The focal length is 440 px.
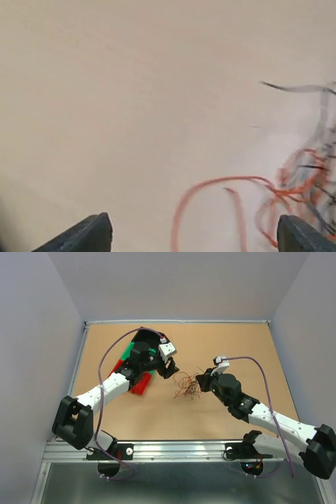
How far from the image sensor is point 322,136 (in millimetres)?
362

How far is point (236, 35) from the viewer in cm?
42.0

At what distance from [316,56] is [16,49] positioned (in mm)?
288

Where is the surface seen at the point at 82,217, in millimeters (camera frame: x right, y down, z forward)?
(-71, 76, 362)

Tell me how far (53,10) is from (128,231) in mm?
246

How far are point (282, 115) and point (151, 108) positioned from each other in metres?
0.116

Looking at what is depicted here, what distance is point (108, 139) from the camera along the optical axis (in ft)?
1.283

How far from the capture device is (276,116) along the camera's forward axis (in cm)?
37.6

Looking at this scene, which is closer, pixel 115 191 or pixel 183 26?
pixel 115 191

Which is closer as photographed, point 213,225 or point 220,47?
point 213,225

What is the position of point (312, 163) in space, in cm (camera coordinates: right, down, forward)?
(11.9, 3.1, 35.2)

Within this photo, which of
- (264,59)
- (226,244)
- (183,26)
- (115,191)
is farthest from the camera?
(183,26)

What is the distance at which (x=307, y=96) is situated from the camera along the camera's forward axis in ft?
1.248

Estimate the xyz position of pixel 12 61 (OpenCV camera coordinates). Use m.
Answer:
(-0.149, -0.061, 0.446)

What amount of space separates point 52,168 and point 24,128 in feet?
0.163

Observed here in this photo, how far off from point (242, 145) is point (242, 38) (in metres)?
0.110

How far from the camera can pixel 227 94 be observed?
0.394 meters

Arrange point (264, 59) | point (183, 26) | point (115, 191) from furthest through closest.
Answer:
1. point (183, 26)
2. point (264, 59)
3. point (115, 191)

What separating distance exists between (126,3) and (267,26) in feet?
0.467

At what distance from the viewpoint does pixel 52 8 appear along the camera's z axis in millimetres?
469

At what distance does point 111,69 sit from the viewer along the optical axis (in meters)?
0.424

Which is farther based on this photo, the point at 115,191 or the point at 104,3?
the point at 104,3

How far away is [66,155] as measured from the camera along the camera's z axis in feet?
1.281
